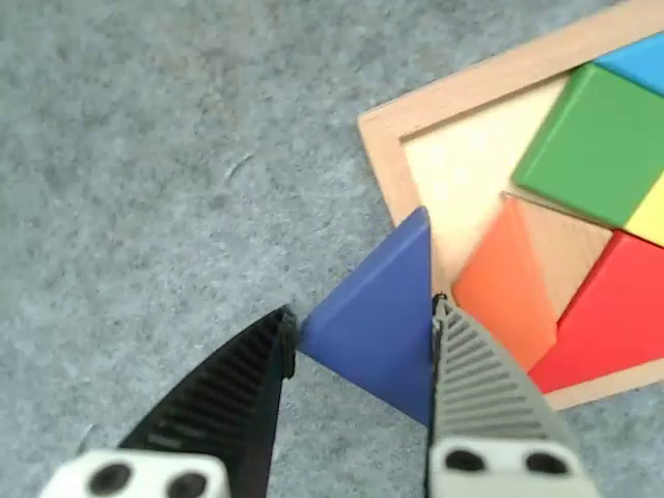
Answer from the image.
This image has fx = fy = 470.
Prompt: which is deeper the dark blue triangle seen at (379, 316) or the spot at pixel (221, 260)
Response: spot at pixel (221, 260)

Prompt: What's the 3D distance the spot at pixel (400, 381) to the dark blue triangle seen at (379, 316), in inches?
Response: 0.9

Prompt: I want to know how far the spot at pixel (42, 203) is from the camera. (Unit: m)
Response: 0.153

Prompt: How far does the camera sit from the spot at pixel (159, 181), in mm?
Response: 148

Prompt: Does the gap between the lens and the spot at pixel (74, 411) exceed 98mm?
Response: yep

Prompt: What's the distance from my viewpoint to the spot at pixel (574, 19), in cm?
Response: 12.6

